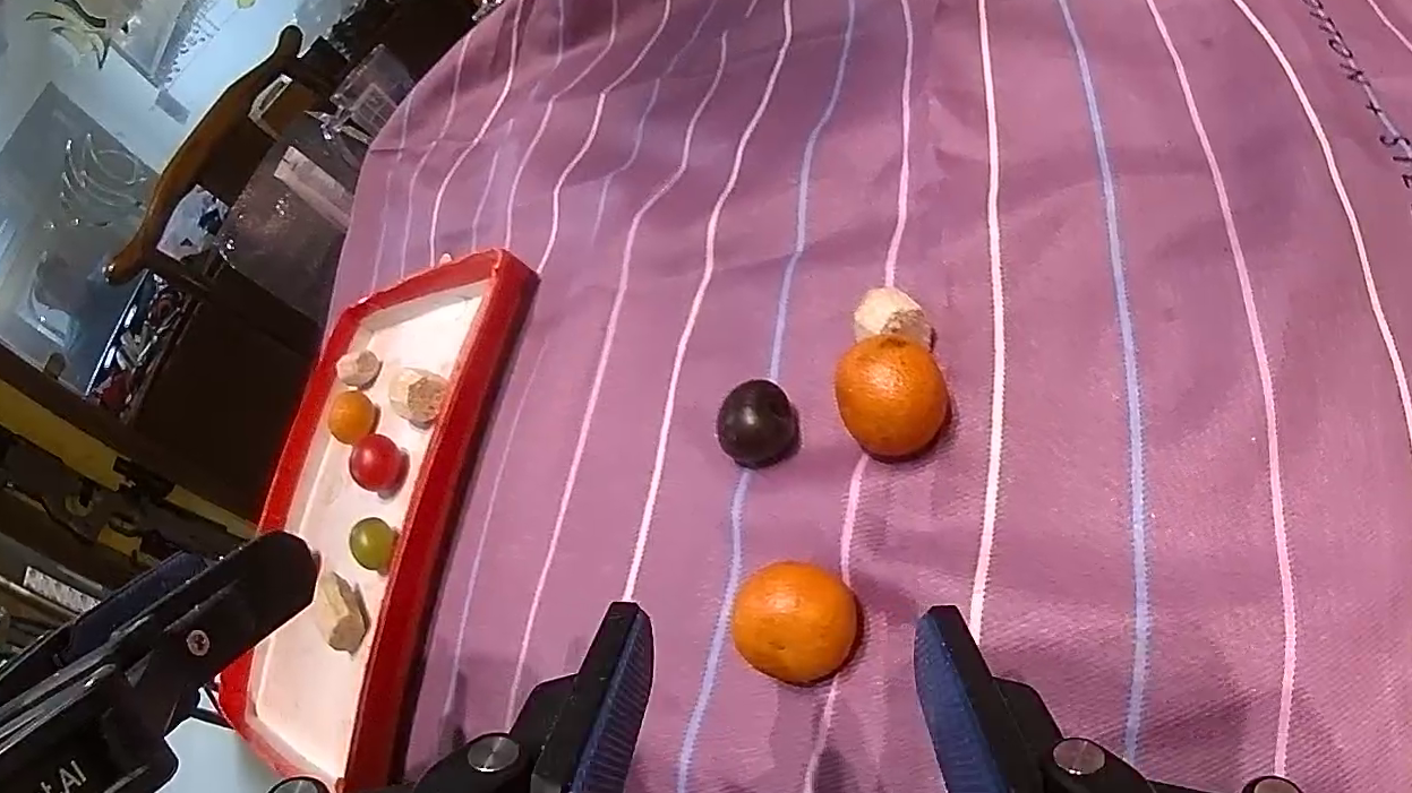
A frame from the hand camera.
<question>Should the operator aim the camera further right or left to push the red-rimmed white tray at 326,714 out of the frame sooner?</question>
<answer>right</answer>
<question>Which half, top or bottom, does the red-rimmed white tray at 326,714 occupy after the frame is given a three-quarter turn anticlockwise?</question>
<answer>top</answer>
